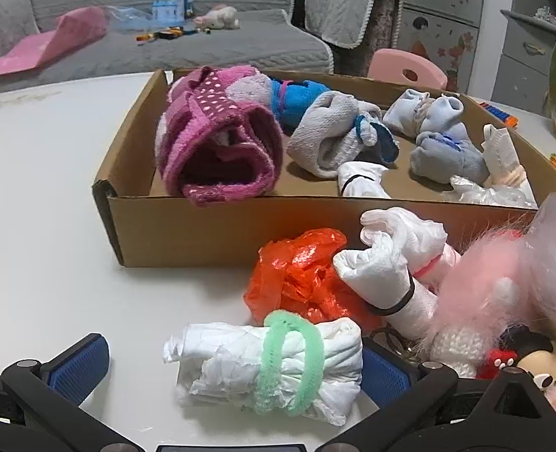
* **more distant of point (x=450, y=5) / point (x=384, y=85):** point (x=450, y=5)
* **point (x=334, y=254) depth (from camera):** 16 cm
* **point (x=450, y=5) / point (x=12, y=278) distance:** 164 cm
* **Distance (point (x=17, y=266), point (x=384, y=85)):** 37 cm
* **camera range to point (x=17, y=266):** 18 cm
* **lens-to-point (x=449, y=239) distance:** 20 cm
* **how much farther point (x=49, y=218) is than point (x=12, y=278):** 4 cm
